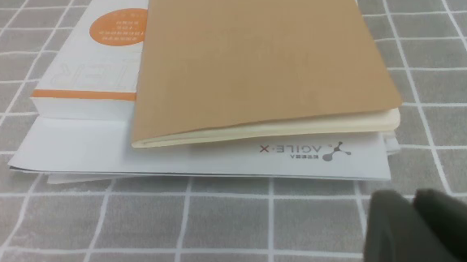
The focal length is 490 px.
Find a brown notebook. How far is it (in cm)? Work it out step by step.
Position in the image: (257, 34)
Edge pixels: (143, 47), (369, 33)
Apparent size = sqrt((369 - 143)^2 + (47 - 33)^2) = 226 px
True size: about 14.0 cm
Distance = focal length * true size / apparent size = 490 * 14.0 / 226 = 30.4 cm
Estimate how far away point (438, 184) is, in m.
0.27
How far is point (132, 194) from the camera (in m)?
0.29
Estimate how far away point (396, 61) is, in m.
0.35
